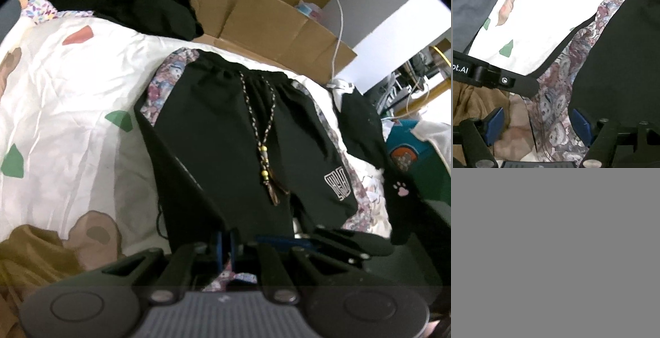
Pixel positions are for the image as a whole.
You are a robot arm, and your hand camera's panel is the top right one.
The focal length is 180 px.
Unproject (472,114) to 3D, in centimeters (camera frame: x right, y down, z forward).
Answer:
(-18.5, 7.1, 37.3)

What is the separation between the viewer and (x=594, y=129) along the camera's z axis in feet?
0.315

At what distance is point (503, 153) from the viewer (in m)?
0.337

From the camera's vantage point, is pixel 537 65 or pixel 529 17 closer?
pixel 537 65

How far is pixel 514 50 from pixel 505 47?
4.5 centimetres

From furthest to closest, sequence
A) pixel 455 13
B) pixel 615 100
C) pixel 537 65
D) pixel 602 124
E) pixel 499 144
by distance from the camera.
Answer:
pixel 455 13 > pixel 537 65 > pixel 499 144 > pixel 615 100 > pixel 602 124

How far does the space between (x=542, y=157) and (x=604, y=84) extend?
168 mm

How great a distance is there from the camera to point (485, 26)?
1.963 feet

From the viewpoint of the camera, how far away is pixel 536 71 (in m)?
0.399

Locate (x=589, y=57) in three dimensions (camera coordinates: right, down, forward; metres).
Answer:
(0.068, -0.053, 0.363)

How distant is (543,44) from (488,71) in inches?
13.10

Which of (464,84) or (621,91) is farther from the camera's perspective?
(464,84)

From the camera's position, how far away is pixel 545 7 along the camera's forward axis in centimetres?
50.3

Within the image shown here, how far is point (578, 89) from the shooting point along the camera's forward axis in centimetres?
33.8

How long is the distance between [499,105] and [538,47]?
173mm

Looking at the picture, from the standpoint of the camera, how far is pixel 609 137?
0.260ft

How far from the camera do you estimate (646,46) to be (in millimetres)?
314
